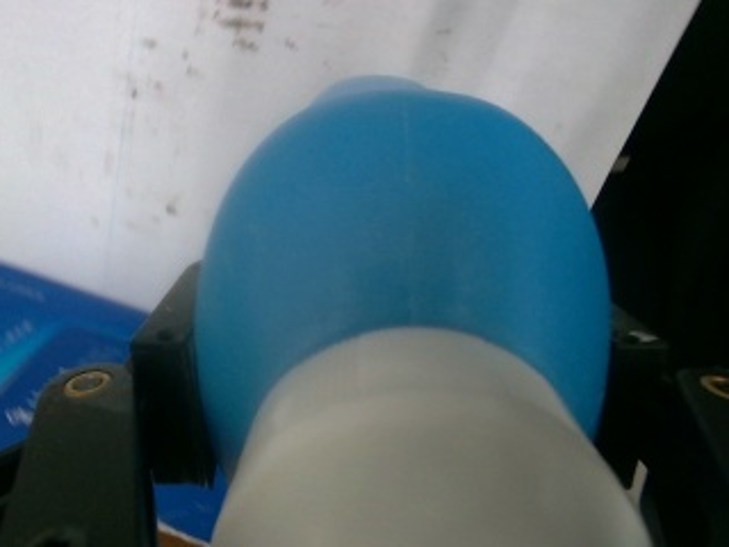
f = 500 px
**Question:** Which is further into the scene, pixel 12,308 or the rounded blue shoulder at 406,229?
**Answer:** pixel 12,308

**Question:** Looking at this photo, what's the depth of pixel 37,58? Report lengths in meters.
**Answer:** approximately 0.292 meters

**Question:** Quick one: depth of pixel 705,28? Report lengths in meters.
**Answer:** approximately 0.366 meters

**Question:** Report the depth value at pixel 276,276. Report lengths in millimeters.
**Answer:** approximately 80 millimeters

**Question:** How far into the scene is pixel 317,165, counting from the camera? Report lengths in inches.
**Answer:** approximately 3.2 inches

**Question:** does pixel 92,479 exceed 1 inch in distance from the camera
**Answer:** yes

